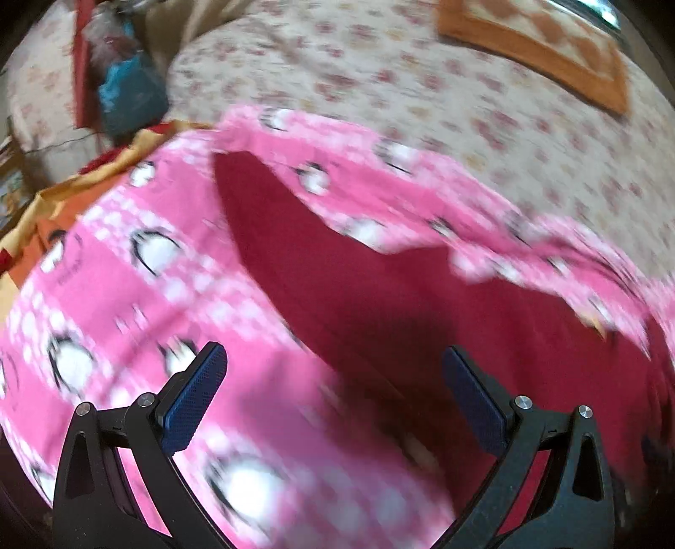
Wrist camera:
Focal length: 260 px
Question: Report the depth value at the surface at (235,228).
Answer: 10.8 inches

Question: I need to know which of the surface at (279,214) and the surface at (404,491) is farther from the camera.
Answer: the surface at (279,214)

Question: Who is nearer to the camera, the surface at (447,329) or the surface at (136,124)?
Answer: the surface at (447,329)

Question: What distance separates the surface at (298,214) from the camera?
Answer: 12.1 inches

